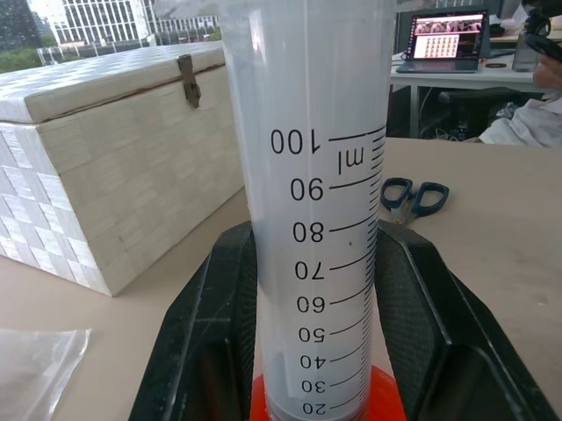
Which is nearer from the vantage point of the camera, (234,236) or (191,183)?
(234,236)

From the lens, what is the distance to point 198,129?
36.5 cm

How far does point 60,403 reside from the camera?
0.22m

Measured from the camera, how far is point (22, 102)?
225 mm

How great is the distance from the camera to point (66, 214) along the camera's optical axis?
27.1 centimetres

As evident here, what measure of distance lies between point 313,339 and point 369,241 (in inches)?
1.17

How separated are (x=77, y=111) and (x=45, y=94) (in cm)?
2.4

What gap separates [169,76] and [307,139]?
0.29m

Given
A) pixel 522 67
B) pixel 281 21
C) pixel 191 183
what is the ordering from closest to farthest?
1. pixel 281 21
2. pixel 191 183
3. pixel 522 67

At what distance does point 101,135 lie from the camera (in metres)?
0.27

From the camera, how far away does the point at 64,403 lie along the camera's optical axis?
8.54 inches

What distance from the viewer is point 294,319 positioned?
8.9cm

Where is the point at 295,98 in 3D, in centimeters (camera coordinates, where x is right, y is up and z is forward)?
(0.3, 2.1, 6.7)

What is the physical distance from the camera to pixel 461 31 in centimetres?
107.8

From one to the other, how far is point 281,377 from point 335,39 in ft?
0.28

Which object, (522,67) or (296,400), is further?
(522,67)

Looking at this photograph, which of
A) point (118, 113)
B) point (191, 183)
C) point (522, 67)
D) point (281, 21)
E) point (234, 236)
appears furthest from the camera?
point (522, 67)

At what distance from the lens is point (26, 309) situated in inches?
11.50

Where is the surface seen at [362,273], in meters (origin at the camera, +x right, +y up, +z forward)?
(0.020, -0.015, 0.085)

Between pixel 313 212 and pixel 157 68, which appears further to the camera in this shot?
pixel 157 68

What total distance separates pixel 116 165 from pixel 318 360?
255 millimetres

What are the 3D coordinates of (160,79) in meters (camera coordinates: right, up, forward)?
(-0.108, 0.118, 0.311)

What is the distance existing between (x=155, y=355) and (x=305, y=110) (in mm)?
52
